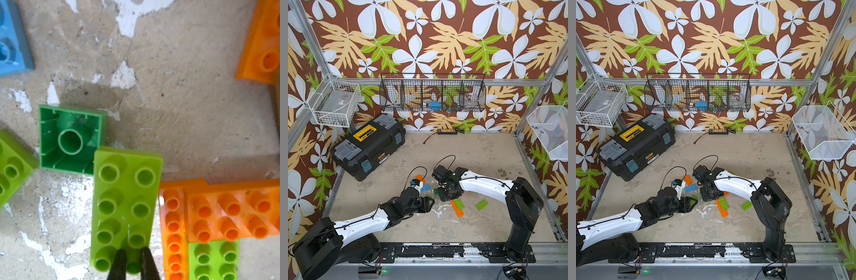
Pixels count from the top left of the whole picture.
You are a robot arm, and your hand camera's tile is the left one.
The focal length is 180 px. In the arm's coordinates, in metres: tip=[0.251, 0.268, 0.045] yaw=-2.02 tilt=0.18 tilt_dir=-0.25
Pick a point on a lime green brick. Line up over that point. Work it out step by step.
Lime green brick: at (125, 197)
Going straight down, the gripper lands at: (133, 216)
Offset right in the image ≈ -0.004 m
Offset up in the image ≈ 0.035 m
Image right, in the arm's axes = (cos(yaw), sin(yaw)) = (cos(-2.02), sin(-2.02)) = (-0.434, -0.901)
Image up, in the arm's axes = (-sin(yaw), cos(yaw)) = (0.901, -0.434)
Move = offset right · image right + offset up · image up = -0.004 · (-0.434, -0.901) + 0.035 · (0.901, -0.434) = (0.033, -0.012) m
Goal = tip + move = (0.251, 0.268) + (0.033, -0.012) = (0.284, 0.256) m
Distance to move = √(0.033² + (-0.012)²) = 0.035 m
Lined up to begin with (within 0.02 m)? 0.035 ≥ 0.02, so no
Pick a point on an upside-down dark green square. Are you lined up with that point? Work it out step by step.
Upside-down dark green square: at (70, 140)
Going straight down, the gripper lands at: (133, 216)
Offset right in the image ≈ -0.035 m
Offset up in the image ≈ 0.056 m
Image right, in the arm's axes = (cos(yaw), sin(yaw)) = (cos(-2.02), sin(-2.02)) = (-0.434, -0.901)
Image up, in the arm's axes = (-sin(yaw), cos(yaw)) = (0.901, -0.434)
Move = offset right · image right + offset up · image up = -0.035 · (-0.434, -0.901) + 0.056 · (0.901, -0.434) = (0.066, 0.007) m
Goal = tip + move = (0.251, 0.268) + (0.066, 0.007) = (0.317, 0.275) m
Distance to move = √(0.066² + 0.007²) = 0.066 m
Lined up (within 0.02 m)? 0.066 ≥ 0.02, so no
